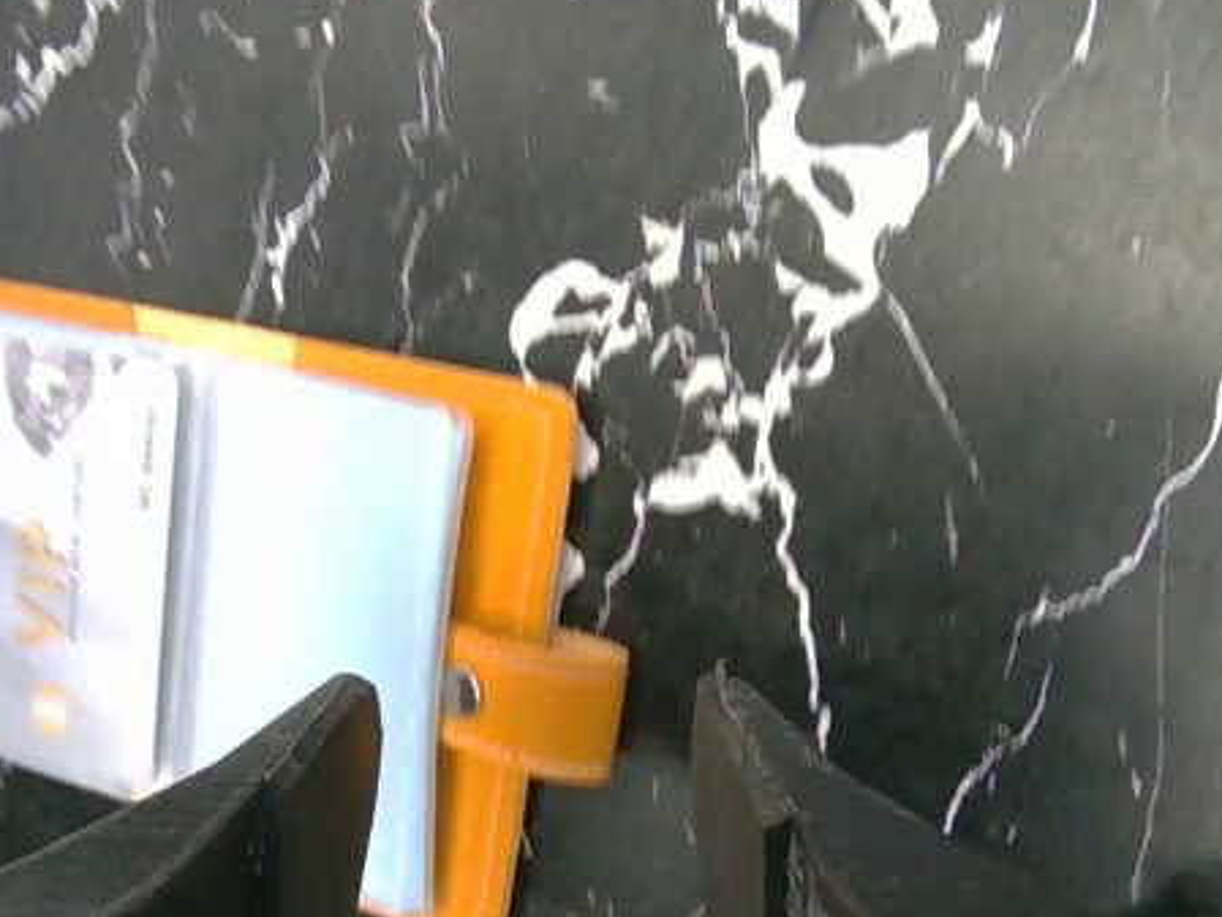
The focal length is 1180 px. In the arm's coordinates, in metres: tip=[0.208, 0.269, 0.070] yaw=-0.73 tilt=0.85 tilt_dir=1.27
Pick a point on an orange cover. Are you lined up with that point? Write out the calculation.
Orange cover: pixel (534, 673)
Going straight down, the gripper lands at: (681, 628)
Error right in the image ≈ -0.019 m
Error up in the image ≈ -0.007 m
Image right, in the arm's axes = (cos(yaw), sin(yaw)) = (cos(-0.73), sin(-0.73)) = (0.745, -0.667)
Image up, in the arm's axes = (-sin(yaw), cos(yaw)) = (0.667, 0.745)
Move = error right · image right + error up · image up = -0.019 · (0.745, -0.667) + (-0.007) · (0.667, 0.745) = (-0.019, 0.007) m
New position = tip + move = (0.208, 0.269) + (-0.019, 0.007) = (0.189, 0.276) m
Distance to move = √((-0.019)² + 0.007²) = 0.02025 m
Lined up (within 0.02 m)? 0.02025 ≥ 0.02, so no
